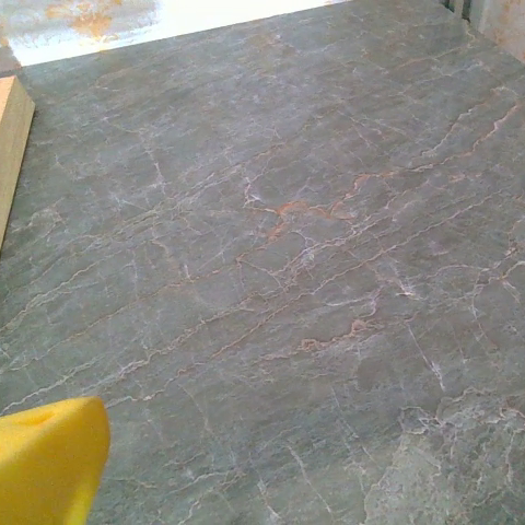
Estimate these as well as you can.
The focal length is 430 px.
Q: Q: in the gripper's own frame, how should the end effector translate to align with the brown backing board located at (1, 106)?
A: 20.8 centimetres to the left; 4.1 centimetres up
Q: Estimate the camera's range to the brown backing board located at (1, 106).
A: ~27.4 centimetres
